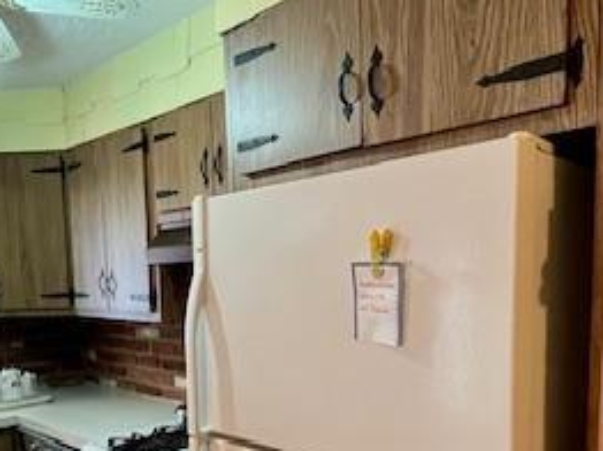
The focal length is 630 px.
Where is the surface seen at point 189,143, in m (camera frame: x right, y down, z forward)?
(-0.42, -0.28, 2.40)

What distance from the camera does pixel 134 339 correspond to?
10.3ft

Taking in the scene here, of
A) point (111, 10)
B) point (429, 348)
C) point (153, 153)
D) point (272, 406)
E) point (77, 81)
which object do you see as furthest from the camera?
point (77, 81)

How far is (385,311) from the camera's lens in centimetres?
109

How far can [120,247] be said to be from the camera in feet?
8.92

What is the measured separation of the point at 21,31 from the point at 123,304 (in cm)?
112

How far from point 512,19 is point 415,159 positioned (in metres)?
0.30

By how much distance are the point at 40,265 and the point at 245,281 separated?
82.0 inches

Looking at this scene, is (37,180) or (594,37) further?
(37,180)

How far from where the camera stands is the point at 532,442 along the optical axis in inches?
39.2

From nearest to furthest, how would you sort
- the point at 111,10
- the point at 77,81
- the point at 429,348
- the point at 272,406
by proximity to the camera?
the point at 429,348, the point at 272,406, the point at 111,10, the point at 77,81

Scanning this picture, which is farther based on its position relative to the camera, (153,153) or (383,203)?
(153,153)

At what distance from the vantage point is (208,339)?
1.43m

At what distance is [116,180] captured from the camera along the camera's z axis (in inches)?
109

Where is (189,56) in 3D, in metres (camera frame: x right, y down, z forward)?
(-0.43, -0.59, 2.47)

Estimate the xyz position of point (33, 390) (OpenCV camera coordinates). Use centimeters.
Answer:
(-138, 84, 303)

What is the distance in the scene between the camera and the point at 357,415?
112cm

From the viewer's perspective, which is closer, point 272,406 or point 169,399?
point 272,406

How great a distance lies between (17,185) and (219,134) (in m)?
1.40

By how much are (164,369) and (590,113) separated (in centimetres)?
233

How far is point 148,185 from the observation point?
259 centimetres

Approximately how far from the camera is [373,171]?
3.72 ft

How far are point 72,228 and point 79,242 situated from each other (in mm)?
105
